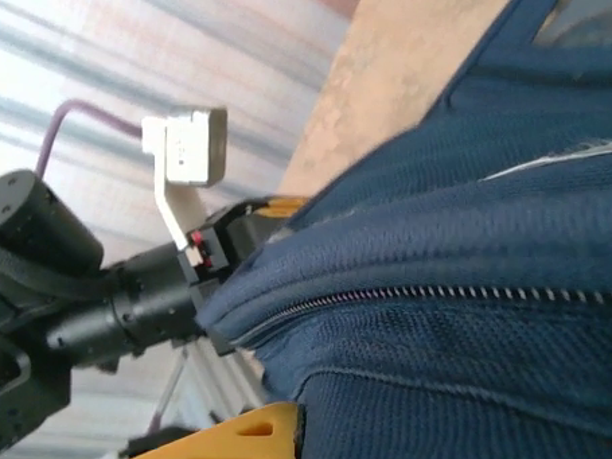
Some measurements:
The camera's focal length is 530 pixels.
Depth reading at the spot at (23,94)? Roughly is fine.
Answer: Seen from the camera, the spot at (23,94) lies at a depth of 594 mm.
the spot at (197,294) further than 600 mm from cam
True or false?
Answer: false
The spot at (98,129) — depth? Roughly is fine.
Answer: The distance between the camera and the spot at (98,129) comes out to 642 mm.
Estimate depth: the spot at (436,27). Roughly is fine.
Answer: The image puts the spot at (436,27) at a depth of 520 mm.
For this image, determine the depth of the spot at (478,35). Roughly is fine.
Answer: From the lens, the spot at (478,35) is about 470 mm away.
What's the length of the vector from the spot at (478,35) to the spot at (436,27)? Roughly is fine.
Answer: The direct distance between the spot at (478,35) and the spot at (436,27) works out to 62 mm.
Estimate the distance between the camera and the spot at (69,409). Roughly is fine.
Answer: The spot at (69,409) lies at roughly 764 mm from the camera.
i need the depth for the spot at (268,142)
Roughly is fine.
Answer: Measured from the camera, the spot at (268,142) is 741 mm away.
